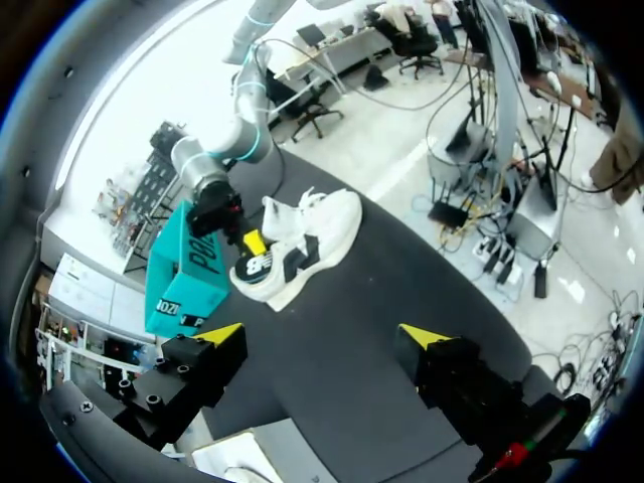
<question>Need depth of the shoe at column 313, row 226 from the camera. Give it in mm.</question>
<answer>Approximately 370 mm</answer>
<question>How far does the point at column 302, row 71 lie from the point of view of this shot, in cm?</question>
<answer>Approximately 210.9 cm</answer>
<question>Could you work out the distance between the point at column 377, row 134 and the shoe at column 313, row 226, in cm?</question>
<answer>Approximately 172.5 cm</answer>
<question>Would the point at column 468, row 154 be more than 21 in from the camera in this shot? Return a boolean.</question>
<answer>True</answer>
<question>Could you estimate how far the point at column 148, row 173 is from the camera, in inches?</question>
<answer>Approximately 76.5 in</answer>
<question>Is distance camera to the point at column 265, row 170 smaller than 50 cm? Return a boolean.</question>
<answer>False</answer>
